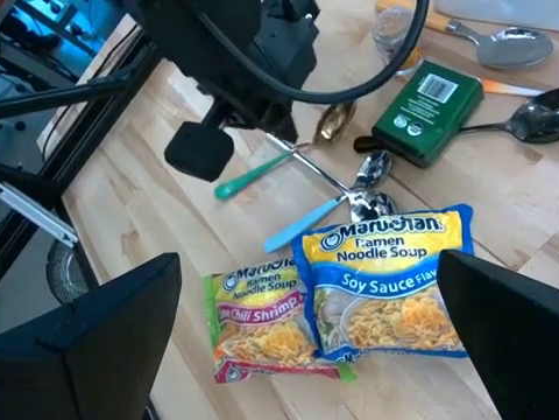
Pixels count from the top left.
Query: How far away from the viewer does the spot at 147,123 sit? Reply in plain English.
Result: The spot at 147,123 sits 58.1 centimeters from the camera.
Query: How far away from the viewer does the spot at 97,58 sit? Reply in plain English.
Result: The spot at 97,58 sits 70.7 centimeters from the camera.
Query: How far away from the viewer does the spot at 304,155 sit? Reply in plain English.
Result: The spot at 304,155 sits 41.6 centimeters from the camera.
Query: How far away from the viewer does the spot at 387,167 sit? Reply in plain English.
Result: The spot at 387,167 sits 35.5 centimeters from the camera.
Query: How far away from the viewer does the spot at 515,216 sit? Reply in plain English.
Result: The spot at 515,216 sits 29.9 centimeters from the camera.
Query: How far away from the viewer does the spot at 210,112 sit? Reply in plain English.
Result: The spot at 210,112 sits 31.1 centimeters from the camera.
